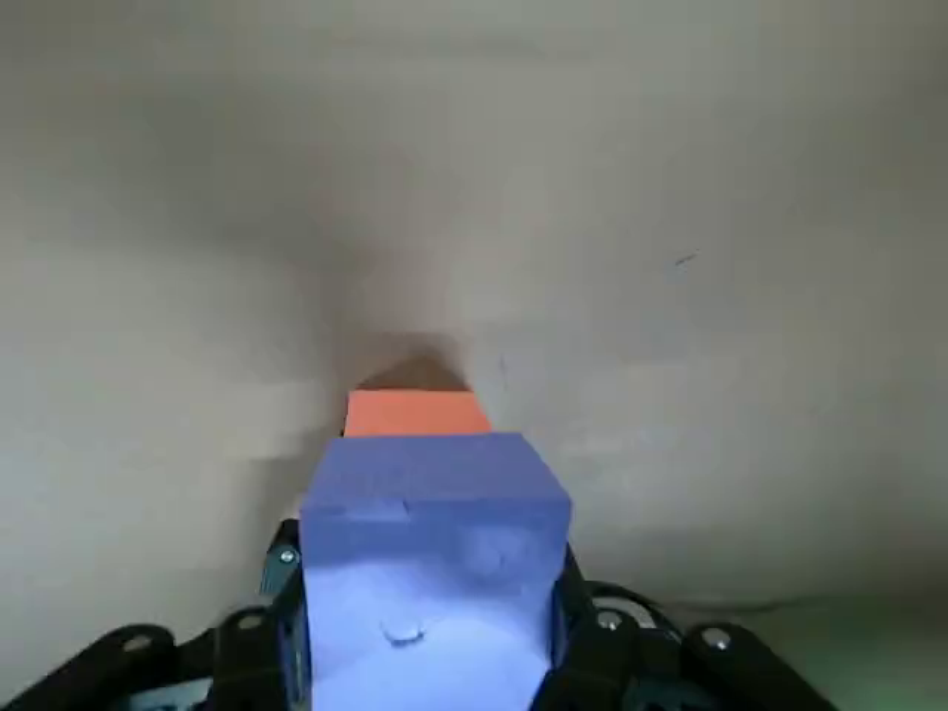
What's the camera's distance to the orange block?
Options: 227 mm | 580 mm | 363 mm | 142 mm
227 mm
